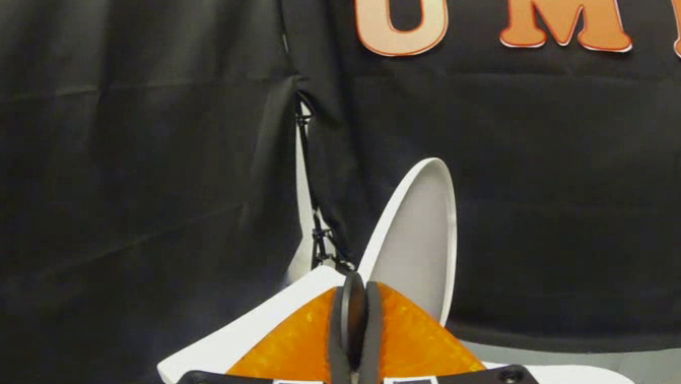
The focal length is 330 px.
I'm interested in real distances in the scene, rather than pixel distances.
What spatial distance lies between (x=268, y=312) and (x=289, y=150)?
0.75 m

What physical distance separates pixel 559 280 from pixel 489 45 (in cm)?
81.0

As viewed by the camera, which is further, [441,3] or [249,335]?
[441,3]

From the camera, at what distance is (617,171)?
638 millimetres

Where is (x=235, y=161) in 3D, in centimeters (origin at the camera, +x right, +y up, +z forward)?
(-29.6, 9.5, 90.3)

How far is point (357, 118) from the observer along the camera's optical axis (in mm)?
1019

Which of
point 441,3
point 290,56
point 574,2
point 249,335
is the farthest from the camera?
point 290,56

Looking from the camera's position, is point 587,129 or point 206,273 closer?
point 587,129

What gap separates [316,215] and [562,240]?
84.3 centimetres

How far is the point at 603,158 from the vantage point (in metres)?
0.65

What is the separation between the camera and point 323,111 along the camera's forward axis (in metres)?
1.05

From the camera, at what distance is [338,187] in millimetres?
1166

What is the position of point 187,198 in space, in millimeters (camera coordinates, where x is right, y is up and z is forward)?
(-389, -27, 783)

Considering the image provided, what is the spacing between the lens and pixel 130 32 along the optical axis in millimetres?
570

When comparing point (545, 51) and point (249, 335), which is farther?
point (545, 51)

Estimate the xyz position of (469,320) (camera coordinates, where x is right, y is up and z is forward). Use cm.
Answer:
(44.5, -53.6, 104.1)

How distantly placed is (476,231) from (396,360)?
0.91 metres

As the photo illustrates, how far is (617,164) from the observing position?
24.94 inches

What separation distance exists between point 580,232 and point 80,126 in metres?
1.25

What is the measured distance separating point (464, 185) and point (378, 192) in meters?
0.29

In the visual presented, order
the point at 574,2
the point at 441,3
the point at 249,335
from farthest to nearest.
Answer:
the point at 441,3
the point at 574,2
the point at 249,335

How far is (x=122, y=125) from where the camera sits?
0.61m

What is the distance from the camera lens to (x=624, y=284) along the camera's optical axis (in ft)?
2.28
